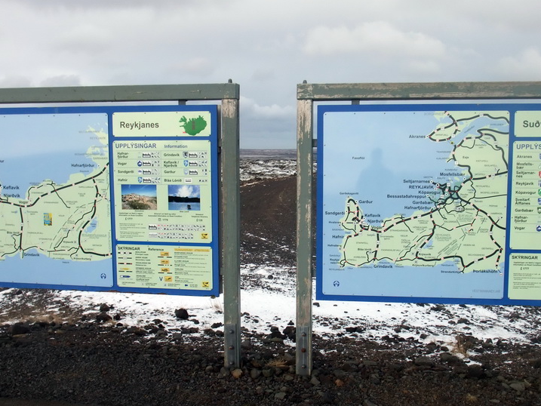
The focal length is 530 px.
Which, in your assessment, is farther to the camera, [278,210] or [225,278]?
[278,210]

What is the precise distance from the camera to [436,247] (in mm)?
4621

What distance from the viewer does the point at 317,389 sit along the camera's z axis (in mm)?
4497

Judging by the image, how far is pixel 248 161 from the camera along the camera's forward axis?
55424 millimetres

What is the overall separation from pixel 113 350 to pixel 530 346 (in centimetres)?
460

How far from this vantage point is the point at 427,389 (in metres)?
4.52

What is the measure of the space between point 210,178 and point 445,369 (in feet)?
9.37

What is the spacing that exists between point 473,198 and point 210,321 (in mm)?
3582

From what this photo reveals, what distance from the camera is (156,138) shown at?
4.96 m

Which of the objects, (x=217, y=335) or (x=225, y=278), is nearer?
(x=225, y=278)

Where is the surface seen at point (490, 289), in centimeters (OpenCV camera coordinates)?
(194, 76, 458)

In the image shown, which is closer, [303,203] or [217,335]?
[303,203]

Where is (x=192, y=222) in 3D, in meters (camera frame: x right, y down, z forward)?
(-0.72, 0.18, 4.95)

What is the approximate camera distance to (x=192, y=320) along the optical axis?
661 centimetres

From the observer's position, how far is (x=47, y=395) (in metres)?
4.50

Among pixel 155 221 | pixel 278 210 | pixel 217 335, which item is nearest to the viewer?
pixel 155 221

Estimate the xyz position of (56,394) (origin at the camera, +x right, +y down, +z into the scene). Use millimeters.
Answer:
(-1822, 1629, 4524)

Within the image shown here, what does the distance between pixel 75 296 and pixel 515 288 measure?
20.1ft

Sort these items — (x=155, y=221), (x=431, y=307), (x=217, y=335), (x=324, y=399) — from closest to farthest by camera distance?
1. (x=324, y=399)
2. (x=155, y=221)
3. (x=217, y=335)
4. (x=431, y=307)

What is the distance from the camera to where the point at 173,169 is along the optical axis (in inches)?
194

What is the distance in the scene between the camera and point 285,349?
18.3 ft

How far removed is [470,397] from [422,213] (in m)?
1.59

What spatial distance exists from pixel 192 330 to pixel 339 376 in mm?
2144
